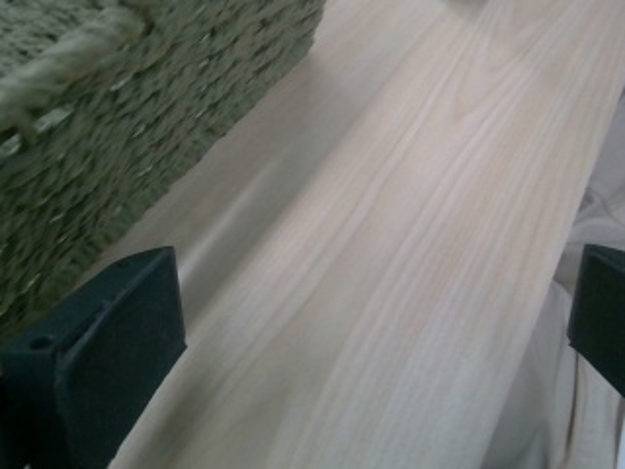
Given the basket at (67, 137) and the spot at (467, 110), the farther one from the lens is the spot at (467, 110).
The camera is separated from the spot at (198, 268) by 5.6 in.
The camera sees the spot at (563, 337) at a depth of 9.7 in.
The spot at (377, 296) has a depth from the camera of 6.0 in.
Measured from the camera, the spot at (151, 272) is 3.2 in away.
